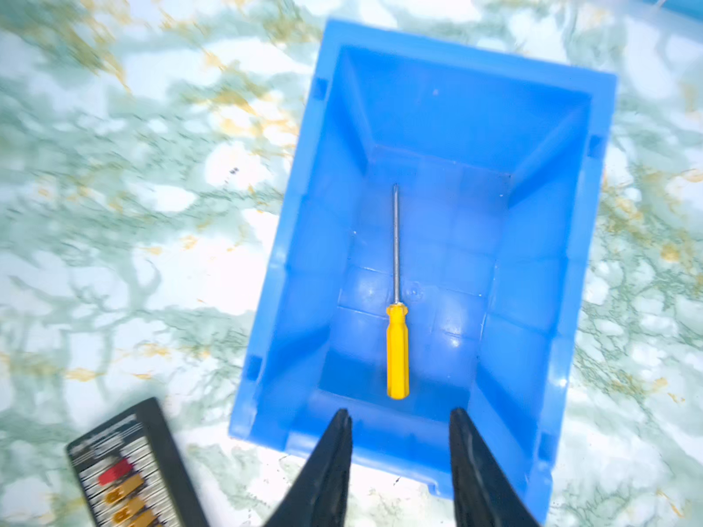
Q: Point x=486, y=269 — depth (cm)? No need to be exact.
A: 24 centimetres
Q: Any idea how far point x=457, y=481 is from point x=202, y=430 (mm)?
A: 265 millimetres
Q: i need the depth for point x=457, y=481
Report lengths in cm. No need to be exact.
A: 8 centimetres
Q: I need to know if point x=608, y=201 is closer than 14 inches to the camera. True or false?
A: True
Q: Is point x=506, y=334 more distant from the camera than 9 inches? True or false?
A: False
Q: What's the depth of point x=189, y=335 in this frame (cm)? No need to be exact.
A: 29 centimetres
